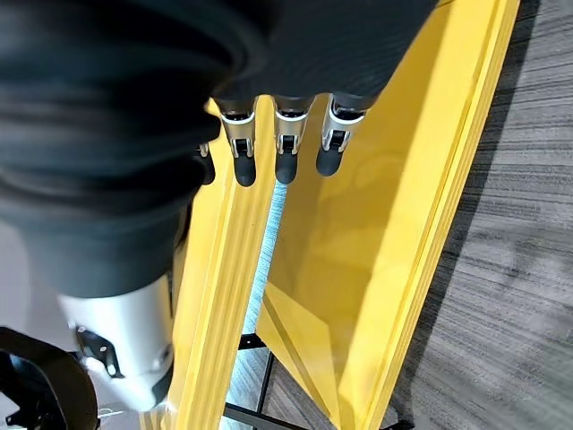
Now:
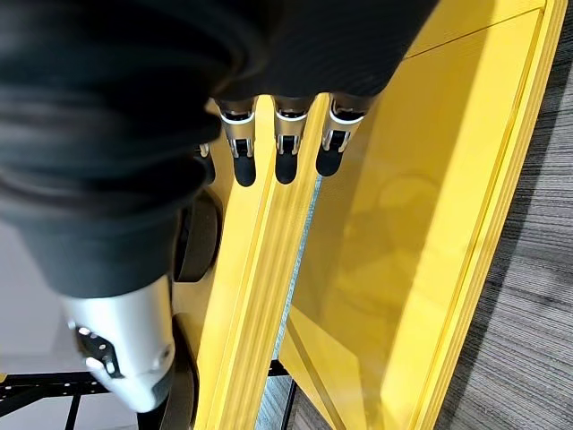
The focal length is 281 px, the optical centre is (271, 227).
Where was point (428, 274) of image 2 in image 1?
[391, 246]
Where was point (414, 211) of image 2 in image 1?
[380, 187]
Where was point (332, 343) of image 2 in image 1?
[305, 314]
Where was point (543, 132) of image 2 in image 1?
[500, 108]
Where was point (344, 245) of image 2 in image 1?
[316, 221]
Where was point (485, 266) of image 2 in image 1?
[442, 237]
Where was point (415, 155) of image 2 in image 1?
[382, 132]
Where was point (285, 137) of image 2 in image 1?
on the gripper
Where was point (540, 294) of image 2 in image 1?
[492, 261]
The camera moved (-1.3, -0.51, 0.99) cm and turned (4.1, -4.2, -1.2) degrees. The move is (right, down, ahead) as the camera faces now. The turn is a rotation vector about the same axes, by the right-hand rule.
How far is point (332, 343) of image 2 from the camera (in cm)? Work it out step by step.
Match in image 1: (305, 314)
Lens distortion: small
With the camera's turn undone = (305, 314) rotated by (-4.1, 4.2, 1.2) degrees = (325, 339)
Parallax in x = 325 − 332 = -7 px, too small to triangulate
Estimated depth ≈ 65.6 cm
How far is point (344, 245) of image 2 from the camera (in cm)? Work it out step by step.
Match in image 1: (316, 221)
Lens distortion: small
With the camera's turn undone = (316, 221) rotated by (-4.1, 4.2, 1.2) degrees = (337, 242)
Parallax in x = 337 − 344 = -7 px, too small to triangulate
Estimated depth ≈ 66.5 cm
